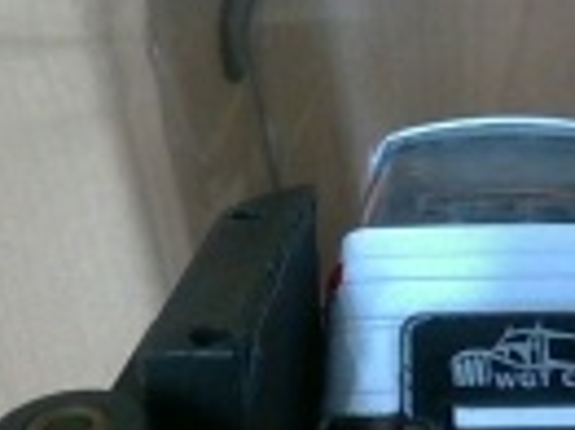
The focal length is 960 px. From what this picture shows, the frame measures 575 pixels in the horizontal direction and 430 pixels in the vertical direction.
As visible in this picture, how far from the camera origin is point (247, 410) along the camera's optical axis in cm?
7.4

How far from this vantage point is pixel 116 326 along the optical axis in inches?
6.43

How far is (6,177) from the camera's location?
0.525 feet

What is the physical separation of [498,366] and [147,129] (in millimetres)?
87

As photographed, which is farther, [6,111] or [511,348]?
[6,111]

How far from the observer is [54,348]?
0.543ft

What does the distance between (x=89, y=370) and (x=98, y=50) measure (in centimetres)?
5.3

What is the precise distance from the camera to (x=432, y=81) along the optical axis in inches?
5.81

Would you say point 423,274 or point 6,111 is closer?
point 423,274

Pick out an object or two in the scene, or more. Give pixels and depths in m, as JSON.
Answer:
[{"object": "silver toy car", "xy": [511, 326], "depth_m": 0.086}]

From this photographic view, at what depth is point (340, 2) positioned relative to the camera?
0.147 meters

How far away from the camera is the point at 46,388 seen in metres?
0.167

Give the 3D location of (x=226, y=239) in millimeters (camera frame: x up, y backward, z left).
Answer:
(-2, -92, 5)

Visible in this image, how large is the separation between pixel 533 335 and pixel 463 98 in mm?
69

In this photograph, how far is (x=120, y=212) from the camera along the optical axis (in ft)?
0.522

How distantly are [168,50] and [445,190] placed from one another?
0.201 feet

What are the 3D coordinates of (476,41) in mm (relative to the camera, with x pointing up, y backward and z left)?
(27, -145, -29)
